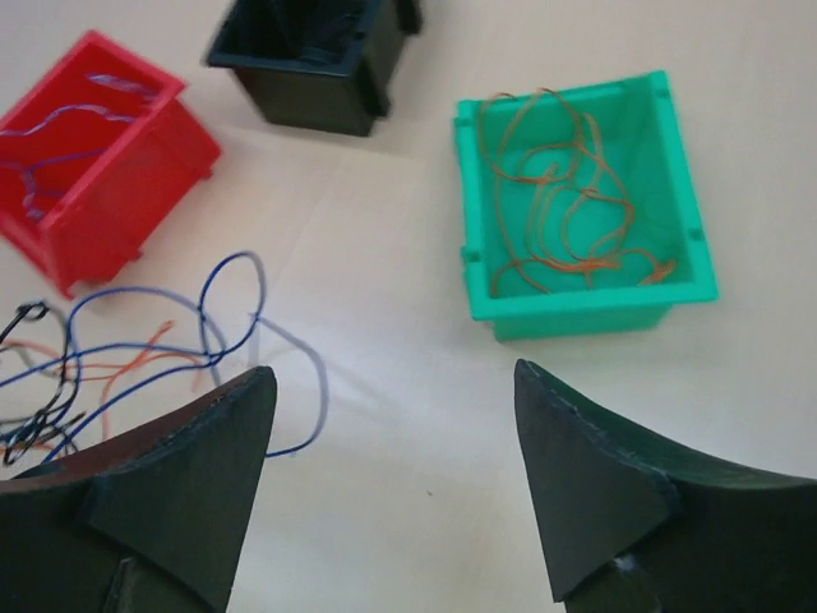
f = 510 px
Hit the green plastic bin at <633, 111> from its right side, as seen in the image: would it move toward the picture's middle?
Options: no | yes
yes
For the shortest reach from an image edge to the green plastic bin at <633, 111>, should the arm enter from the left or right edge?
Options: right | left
right
